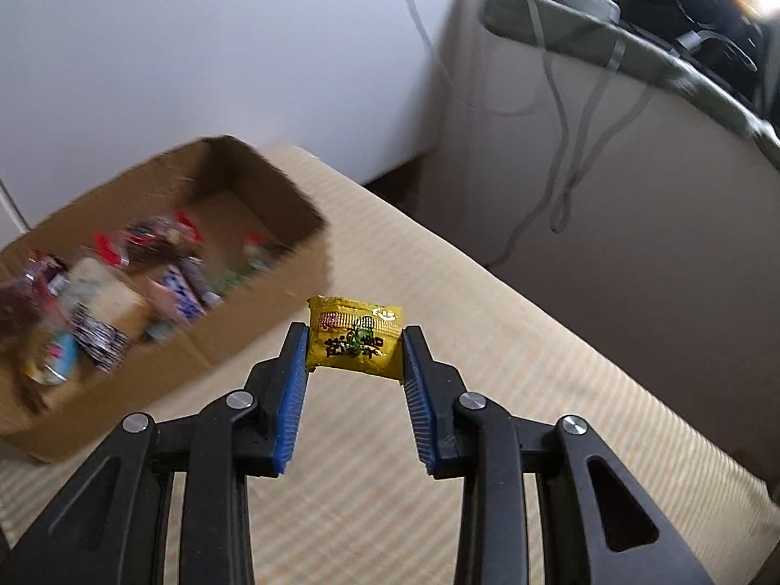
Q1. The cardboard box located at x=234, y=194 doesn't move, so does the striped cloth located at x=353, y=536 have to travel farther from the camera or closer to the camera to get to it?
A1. farther

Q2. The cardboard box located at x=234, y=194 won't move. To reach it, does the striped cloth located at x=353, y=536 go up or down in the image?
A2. up

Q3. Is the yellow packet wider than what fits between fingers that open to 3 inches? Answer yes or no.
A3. no

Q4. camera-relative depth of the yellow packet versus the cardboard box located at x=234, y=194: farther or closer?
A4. closer

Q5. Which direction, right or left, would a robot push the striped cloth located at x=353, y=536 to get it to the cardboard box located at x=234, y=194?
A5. left

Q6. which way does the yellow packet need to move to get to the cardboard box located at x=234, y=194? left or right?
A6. left

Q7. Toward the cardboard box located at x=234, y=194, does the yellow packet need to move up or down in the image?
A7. up

